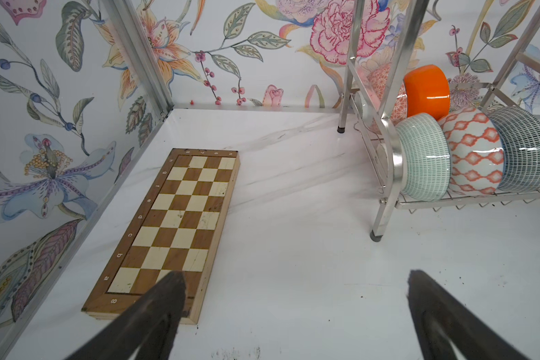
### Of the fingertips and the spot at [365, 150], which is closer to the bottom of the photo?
The fingertips

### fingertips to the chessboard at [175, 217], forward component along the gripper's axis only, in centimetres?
Approximately 19.1 centimetres

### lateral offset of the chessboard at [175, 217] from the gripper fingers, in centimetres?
Left by 17.0 centimetres

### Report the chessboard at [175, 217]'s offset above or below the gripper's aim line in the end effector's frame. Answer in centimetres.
Down by 13.2 centimetres

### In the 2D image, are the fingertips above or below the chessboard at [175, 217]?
Below

